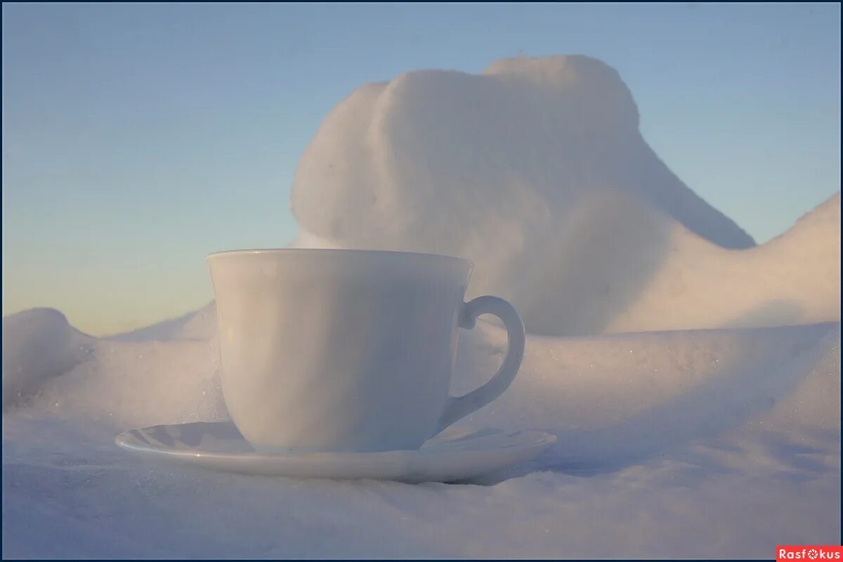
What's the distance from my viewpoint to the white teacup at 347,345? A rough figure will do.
Depth: 41 centimetres.
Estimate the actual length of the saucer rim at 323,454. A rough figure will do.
I'd put the saucer rim at 323,454 at 14 centimetres.
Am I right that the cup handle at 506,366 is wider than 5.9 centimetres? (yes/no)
No
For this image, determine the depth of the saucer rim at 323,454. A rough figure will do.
The camera is 40 centimetres from the saucer rim at 323,454.
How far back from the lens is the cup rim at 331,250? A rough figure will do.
I'd estimate 41 centimetres.
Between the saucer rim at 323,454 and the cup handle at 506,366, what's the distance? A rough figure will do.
About 9 centimetres.
